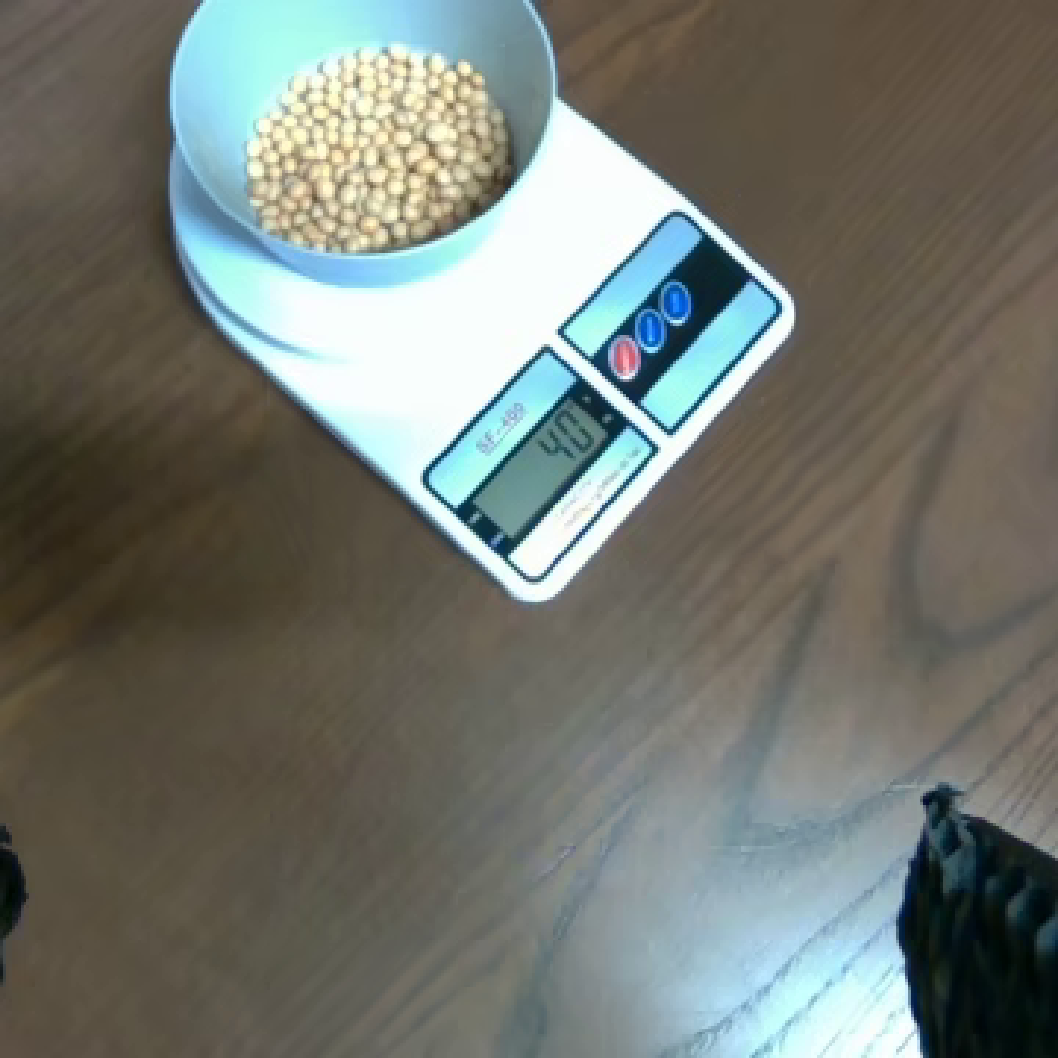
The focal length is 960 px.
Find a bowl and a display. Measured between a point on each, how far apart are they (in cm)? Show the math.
Bowl: pixel (213, 119), depth ~ 31.5 cm
Display: pixel (565, 439), depth ~ 34.0 cm
Offset in the image plane ~ 15.8 cm
Depth offset = 34.0 - 31.5 = 2.5 cm
Total distance = sqrt(offset in the image plane**2 + depth offset**2) = sqrt(15.8**2 + 2.5**2) = 16.0 cm
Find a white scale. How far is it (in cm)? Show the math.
Pixel: (521, 380)
Edge pixels: (323, 421), (591, 124)
Size in pixels = sqrt((591 - 323)**2 + (421 - 124)**2) = 400 px
Actual size ~ 15.3 cm
Depth = focal length * actual size / size in pixels = 960 * 15.3 / 400 = 36.7 cm
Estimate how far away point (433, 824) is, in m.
0.329
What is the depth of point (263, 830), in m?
0.328
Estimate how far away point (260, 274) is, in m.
0.330
